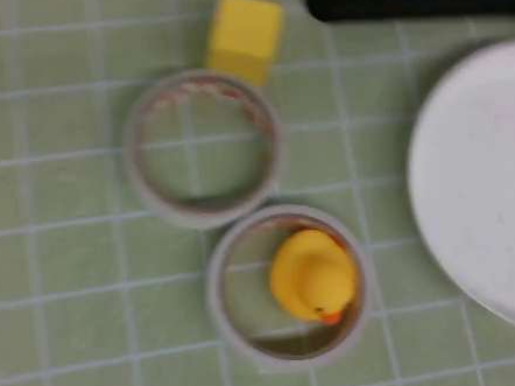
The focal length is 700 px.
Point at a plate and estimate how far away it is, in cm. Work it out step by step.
Pixel: (500, 191)
Opposite edges: (488, 48), (488, 309)
Size in the image = 309 - 48 = 261 px
Real size ≈ 17.1 cm
Depth = focal length * real size / size in the image = 700 * 17.1 / 261 = 45.9 cm
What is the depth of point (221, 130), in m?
0.427
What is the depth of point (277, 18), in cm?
40.9
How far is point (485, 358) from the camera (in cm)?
40.8
